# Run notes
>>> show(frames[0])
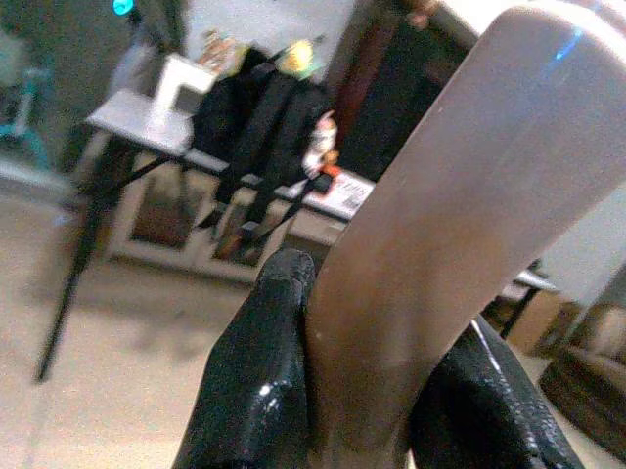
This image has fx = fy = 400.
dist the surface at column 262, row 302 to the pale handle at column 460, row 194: 34 millimeters
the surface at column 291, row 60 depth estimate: 862 millimeters
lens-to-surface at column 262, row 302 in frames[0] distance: 64 millimeters
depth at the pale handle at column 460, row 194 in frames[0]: 55 millimeters
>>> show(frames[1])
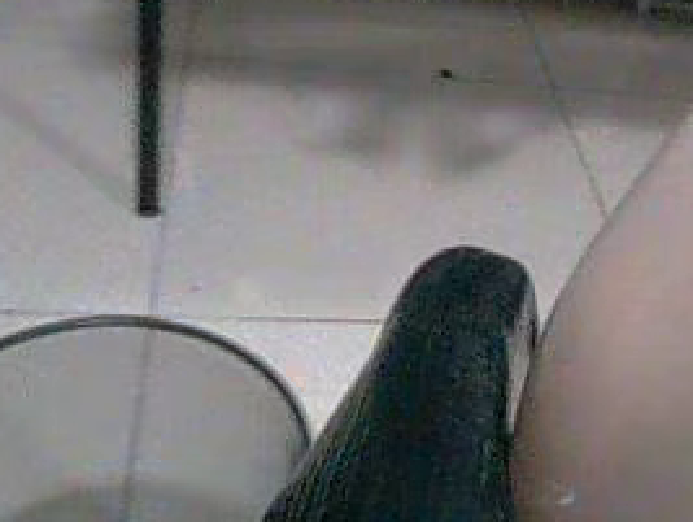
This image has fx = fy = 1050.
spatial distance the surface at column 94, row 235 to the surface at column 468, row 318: 1067 millimeters
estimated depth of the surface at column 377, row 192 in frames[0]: 60 millimeters
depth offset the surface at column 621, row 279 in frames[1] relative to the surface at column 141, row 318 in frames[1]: -666 millimeters
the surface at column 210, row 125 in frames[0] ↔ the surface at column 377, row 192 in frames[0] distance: 874 millimeters
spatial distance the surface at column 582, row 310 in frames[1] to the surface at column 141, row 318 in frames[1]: 680 millimeters
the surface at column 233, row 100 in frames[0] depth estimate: 884 millimeters
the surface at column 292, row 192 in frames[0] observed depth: 907 millimeters
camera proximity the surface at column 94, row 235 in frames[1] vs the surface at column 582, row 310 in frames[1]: the surface at column 582, row 310 in frames[1]
